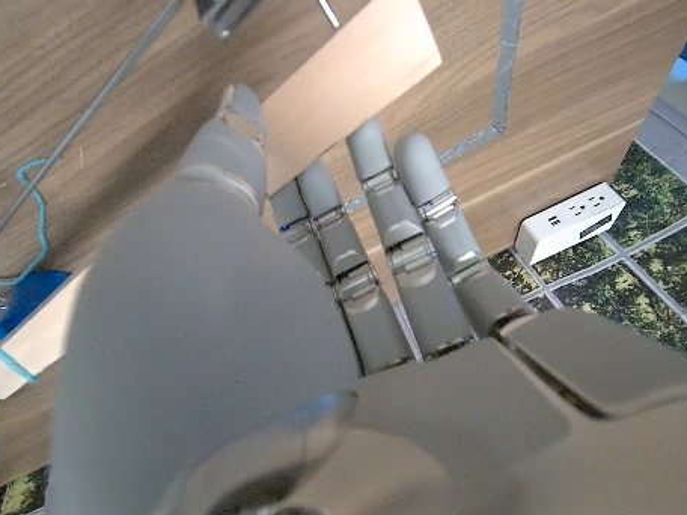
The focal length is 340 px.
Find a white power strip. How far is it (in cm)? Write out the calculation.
Position in the image: (573, 220)
Endpoints: (560, 204), (578, 242)
Apparent size = sqrt((578 - 560)**2 + (242 - 204)**2) = 42 px
Actual size ~ 6.8 cm
Distance = focal length * actual size / apparent size = 340 * 6.8 / 42 = 55.0 cm
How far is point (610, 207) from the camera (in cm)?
50.6
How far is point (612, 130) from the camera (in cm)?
44.0
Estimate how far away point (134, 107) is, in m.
0.25
